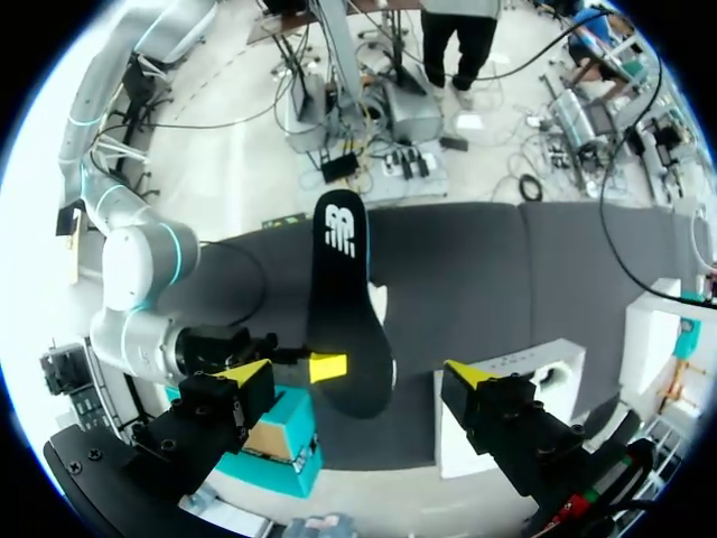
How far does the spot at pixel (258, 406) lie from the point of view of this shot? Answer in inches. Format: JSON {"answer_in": 3.5}
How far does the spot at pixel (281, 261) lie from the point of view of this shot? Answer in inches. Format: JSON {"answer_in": 20.9}
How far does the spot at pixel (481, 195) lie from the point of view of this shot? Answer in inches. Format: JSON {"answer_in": 46.4}
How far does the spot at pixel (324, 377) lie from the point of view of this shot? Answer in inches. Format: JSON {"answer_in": 8.6}
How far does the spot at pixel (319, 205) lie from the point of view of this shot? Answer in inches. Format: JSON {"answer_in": 9.7}
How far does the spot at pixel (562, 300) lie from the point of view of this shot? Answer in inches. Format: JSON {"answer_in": 17.4}
